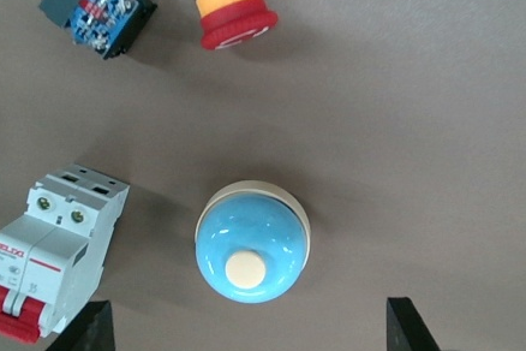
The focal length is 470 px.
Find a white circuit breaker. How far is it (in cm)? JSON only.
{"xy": [43, 268], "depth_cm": 20.8}
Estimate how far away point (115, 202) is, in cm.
25.0
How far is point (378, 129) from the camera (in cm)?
24.6
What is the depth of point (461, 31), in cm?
23.0
